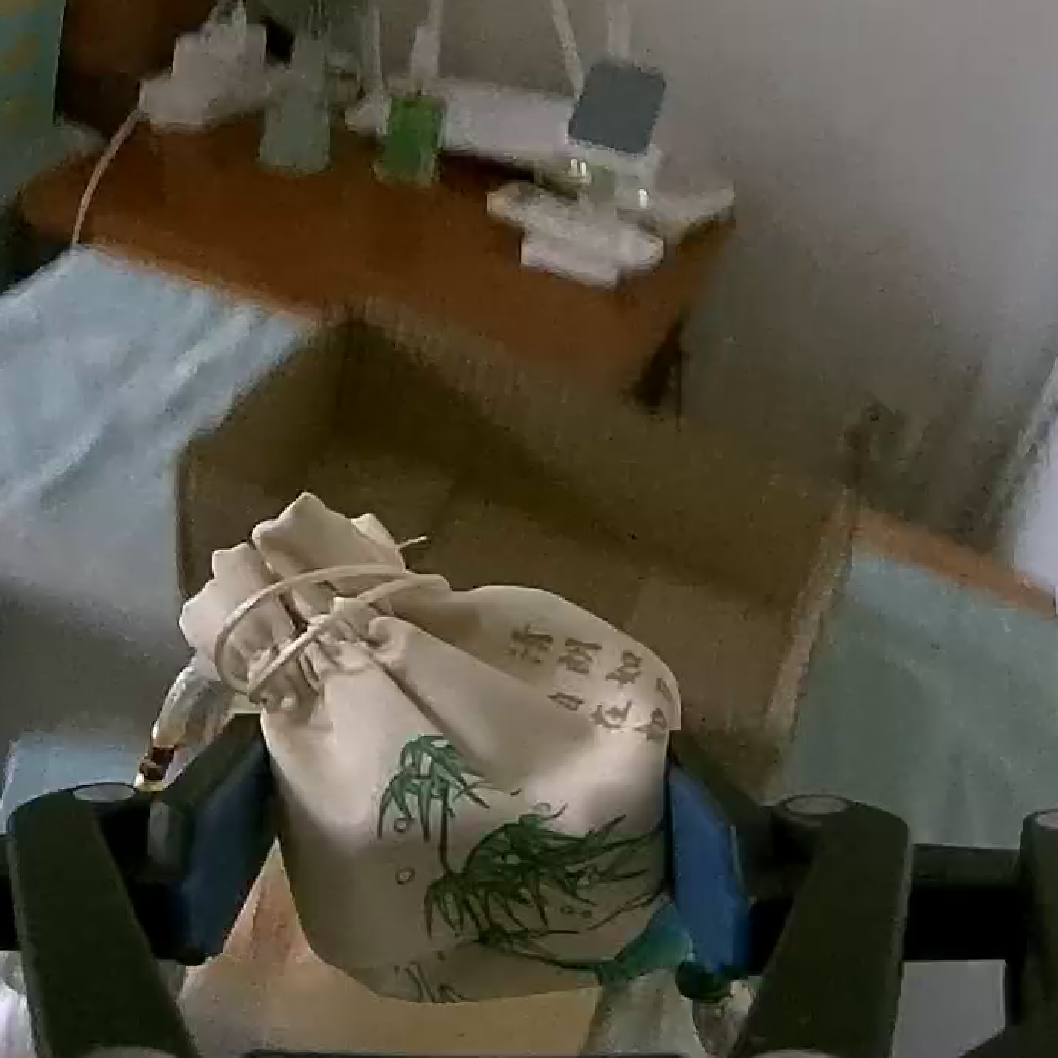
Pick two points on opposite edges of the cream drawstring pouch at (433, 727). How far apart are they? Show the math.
Actual size ≈ 4.8 cm
Opposite edges: (332, 963), (494, 587)
Size in the image = √((494 - 332)² + (963 - 587)²) = 409 px
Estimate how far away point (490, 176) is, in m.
0.93
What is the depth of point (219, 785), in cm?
10.8
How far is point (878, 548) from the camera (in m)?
0.52
